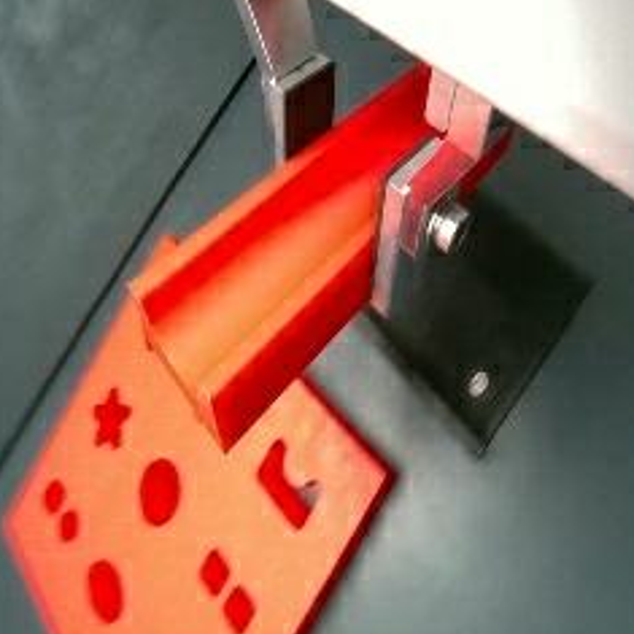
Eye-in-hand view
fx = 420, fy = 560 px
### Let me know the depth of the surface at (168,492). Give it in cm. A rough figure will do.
32

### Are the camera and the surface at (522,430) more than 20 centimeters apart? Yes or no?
yes

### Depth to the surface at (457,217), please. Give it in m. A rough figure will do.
0.12

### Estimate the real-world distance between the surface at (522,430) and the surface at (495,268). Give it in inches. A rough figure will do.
3

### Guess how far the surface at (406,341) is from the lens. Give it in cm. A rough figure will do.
31

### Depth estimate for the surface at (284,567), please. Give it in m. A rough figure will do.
0.26

